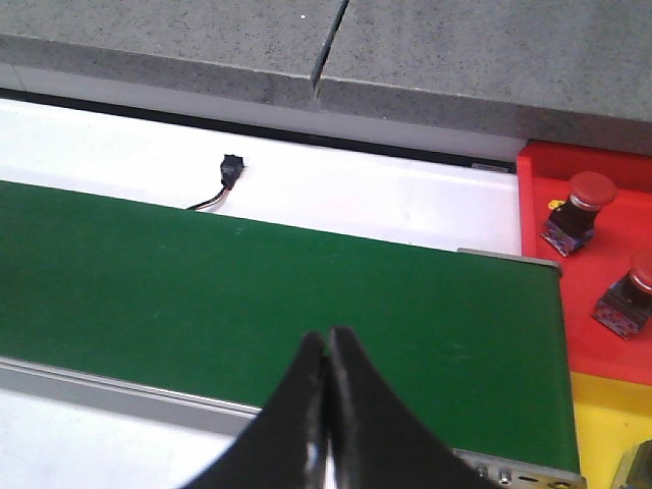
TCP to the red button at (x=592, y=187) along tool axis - 31.1 cm
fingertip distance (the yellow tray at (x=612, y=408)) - 35.3 cm
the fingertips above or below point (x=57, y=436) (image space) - above
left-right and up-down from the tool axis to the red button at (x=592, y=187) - right by 21.9 cm / down by 4.2 cm
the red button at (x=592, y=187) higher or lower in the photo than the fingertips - higher
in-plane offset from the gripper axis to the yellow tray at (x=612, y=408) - right by 21.2 cm / down by 18.5 cm
